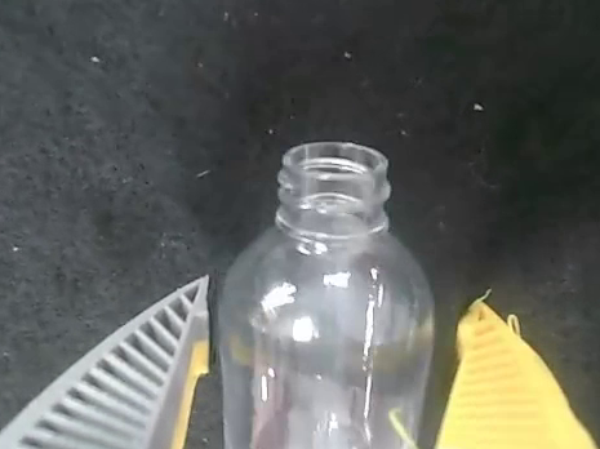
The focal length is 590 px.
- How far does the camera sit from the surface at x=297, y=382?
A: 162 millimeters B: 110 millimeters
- B
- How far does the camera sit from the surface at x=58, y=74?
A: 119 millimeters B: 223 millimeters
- A
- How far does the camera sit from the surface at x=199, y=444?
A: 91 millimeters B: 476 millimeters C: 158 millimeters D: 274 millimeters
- C
